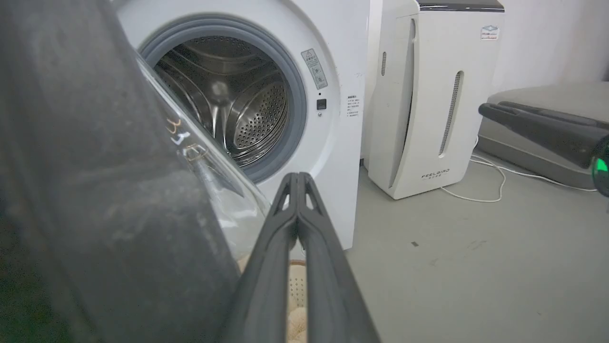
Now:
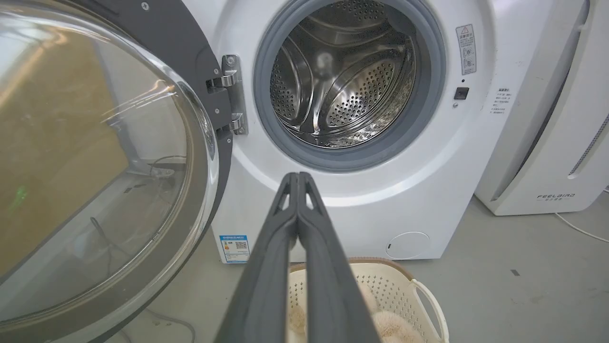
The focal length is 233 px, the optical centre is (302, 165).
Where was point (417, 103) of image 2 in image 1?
[290, 116]
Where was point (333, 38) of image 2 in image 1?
[221, 68]
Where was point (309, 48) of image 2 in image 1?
[201, 79]
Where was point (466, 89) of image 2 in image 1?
[324, 100]
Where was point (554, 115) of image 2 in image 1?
[412, 110]
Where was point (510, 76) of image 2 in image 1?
[353, 85]
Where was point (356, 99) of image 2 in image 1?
[258, 120]
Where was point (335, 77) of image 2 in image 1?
[232, 102]
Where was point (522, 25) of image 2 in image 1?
[350, 46]
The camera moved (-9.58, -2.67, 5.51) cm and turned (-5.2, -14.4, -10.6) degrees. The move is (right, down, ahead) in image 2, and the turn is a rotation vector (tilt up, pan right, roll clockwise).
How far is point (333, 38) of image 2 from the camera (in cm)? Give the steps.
Same point in image 1: (221, 68)
Lens distortion: small
With the camera's turn undone = (221, 68) rotated by (5.2, 14.4, 10.6) degrees = (301, 39)
Disparity in x = 301 - 333 = -32 px
Pixels from centre = 301 - 302 = -1 px
Depth = (focal length * move right - pixels from centre * move ahead) / disparity = (233 * (-9.58) - (-1) * 5.51) / (-32) = (-2232.14 - (-5.51)) / (-32) = -2226.63 / (-32) = 69.6 cm
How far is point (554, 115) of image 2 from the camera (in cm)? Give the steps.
Same point in image 1: (412, 110)
Lens distortion: too large to triangulate
Depth by eye ~ 59.2 cm
